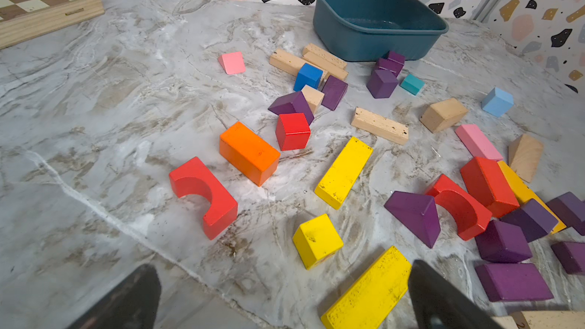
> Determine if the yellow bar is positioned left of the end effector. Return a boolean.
false
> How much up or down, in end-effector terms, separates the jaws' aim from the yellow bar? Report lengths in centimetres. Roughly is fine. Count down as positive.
11
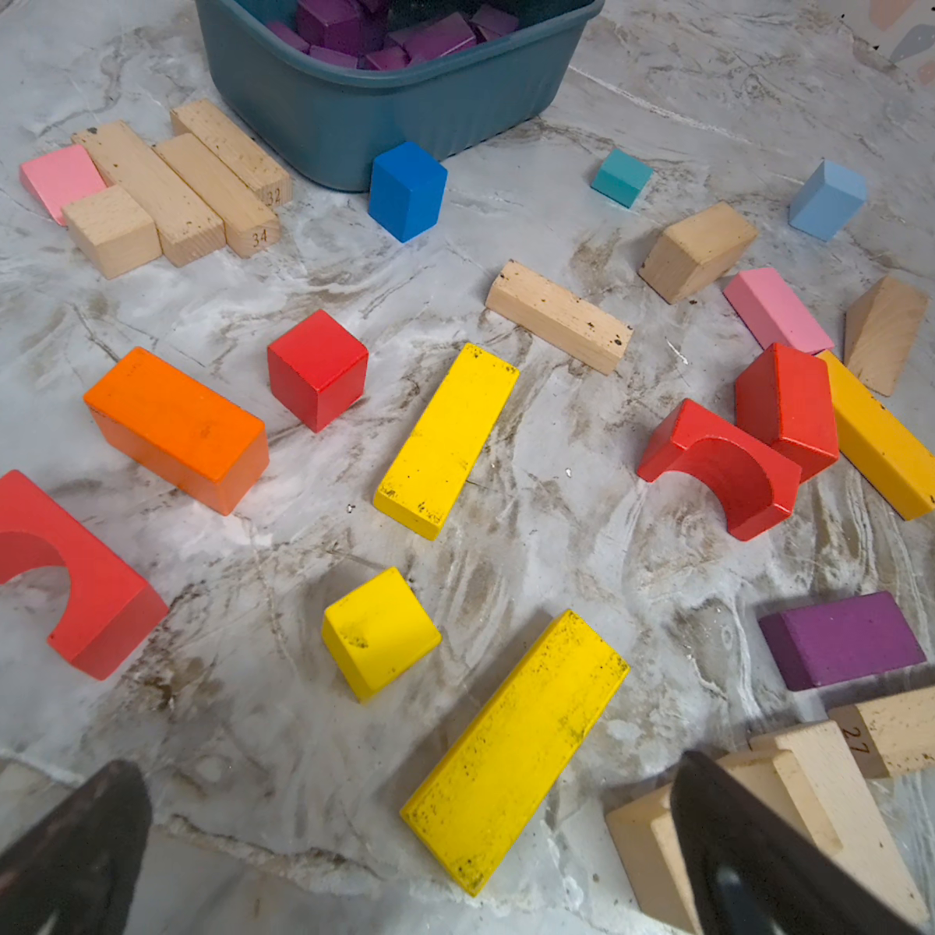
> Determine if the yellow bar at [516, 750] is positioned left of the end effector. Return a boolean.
false
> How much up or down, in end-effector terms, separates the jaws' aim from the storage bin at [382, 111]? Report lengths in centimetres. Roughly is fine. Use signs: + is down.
-12
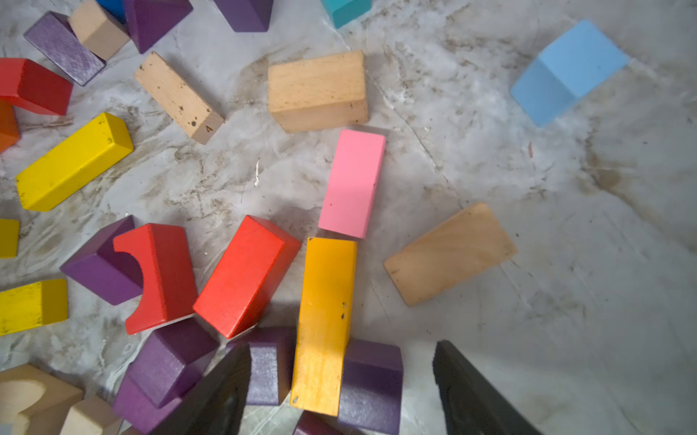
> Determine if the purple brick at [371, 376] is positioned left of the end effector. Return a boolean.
false
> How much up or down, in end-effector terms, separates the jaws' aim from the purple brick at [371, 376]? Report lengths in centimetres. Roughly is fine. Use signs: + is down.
3
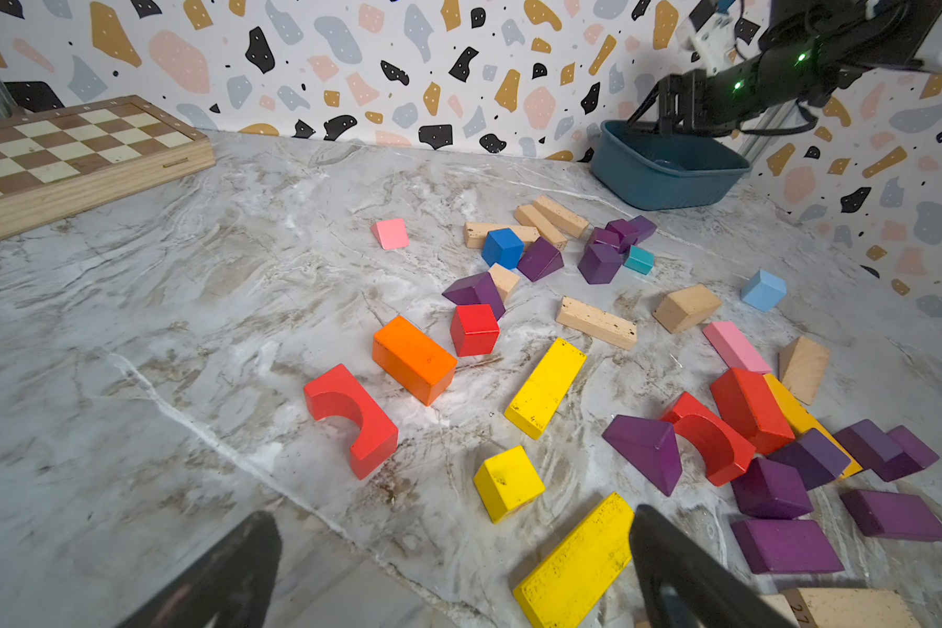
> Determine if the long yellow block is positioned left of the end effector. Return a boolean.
false
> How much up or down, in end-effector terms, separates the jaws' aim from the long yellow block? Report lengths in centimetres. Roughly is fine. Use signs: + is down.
11
